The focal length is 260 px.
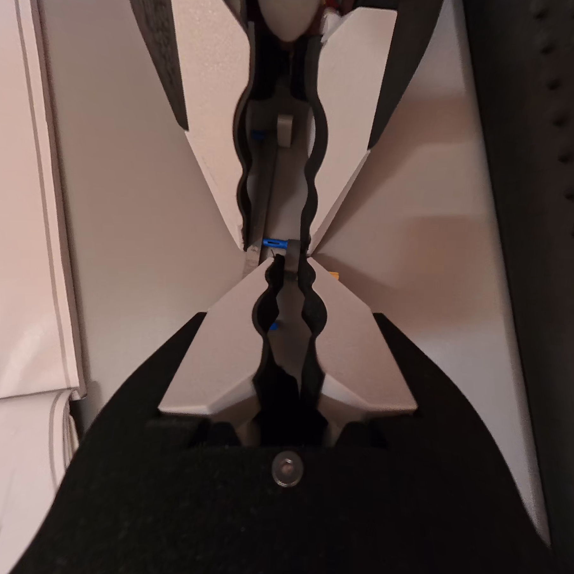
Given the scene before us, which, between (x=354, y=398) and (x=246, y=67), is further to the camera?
(x=246, y=67)

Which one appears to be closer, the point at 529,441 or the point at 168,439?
the point at 168,439

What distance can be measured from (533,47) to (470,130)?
1.86 inches

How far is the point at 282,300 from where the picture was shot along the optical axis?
153 mm

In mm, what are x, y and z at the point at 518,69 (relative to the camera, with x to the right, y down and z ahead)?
(134, -125, 147)

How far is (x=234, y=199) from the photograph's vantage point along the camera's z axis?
122 mm

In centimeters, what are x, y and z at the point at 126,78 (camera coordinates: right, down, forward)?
(-9.9, -12.8, 16.2)

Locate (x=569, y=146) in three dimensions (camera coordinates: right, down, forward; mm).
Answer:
(159, -79, 142)

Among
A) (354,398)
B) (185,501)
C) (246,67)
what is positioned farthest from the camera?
(246,67)

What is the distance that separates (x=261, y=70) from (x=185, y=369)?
171 millimetres

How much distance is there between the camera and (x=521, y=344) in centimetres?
15.0

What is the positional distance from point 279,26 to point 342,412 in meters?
0.14

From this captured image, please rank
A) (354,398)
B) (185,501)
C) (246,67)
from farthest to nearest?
1. (246,67)
2. (354,398)
3. (185,501)

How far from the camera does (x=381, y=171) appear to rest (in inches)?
6.32

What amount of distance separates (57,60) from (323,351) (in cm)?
23.4

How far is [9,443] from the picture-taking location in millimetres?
132

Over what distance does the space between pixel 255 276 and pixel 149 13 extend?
0.305 feet

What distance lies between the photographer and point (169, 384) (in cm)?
7.0

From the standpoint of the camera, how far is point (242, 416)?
0.07m

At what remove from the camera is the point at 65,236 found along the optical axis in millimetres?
153

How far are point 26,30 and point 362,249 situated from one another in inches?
9.50

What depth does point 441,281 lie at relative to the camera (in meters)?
0.16

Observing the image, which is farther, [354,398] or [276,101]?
[276,101]
